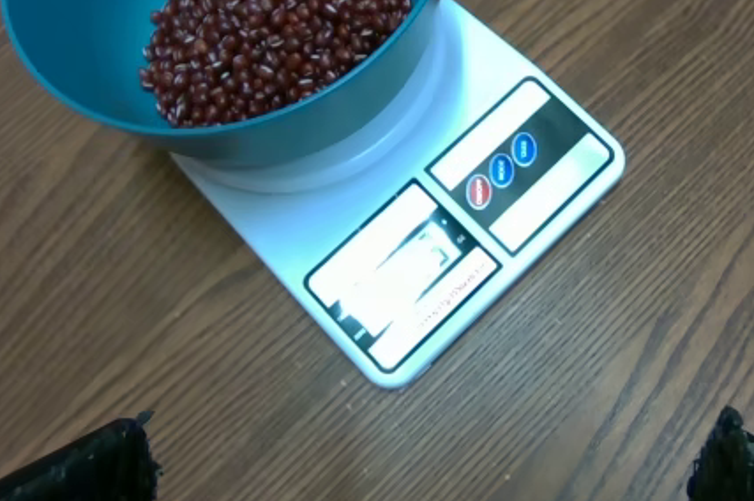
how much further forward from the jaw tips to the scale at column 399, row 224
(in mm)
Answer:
The scale at column 399, row 224 is 160 mm ahead.
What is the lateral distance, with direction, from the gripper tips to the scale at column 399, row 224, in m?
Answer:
For the scale at column 399, row 224: 0.015 m to the left.
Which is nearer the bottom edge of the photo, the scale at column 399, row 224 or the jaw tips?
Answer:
The jaw tips are nearer the bottom of the photo than the scale at column 399, row 224.
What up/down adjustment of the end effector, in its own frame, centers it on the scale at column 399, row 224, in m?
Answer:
The gripper's vertical error to the scale at column 399, row 224, expressed in its own frame, is 0.028 m down.
